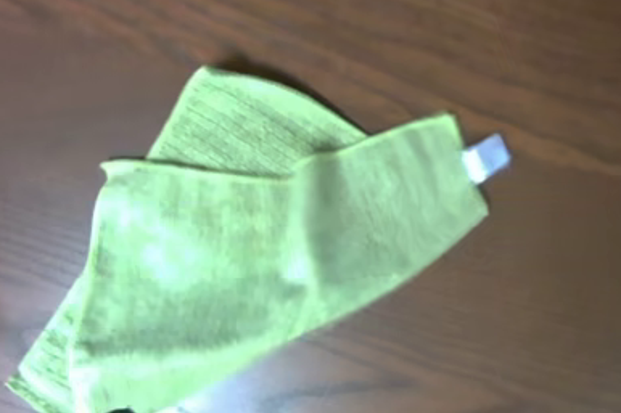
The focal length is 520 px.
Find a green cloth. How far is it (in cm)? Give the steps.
Pixel: (279, 216)
Edge pixels: (165, 126), (279, 344)
Size in the image = √((279 - 165)² + (344 - 126)²) = 246 px
Actual size ≈ 17.2 cm
Distance = focal length × actual size / size in the image = 520 × 17.2 / 246 = 36.4 cm
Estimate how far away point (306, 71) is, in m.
0.355
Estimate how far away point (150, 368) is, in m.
0.380
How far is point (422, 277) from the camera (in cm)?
38.0
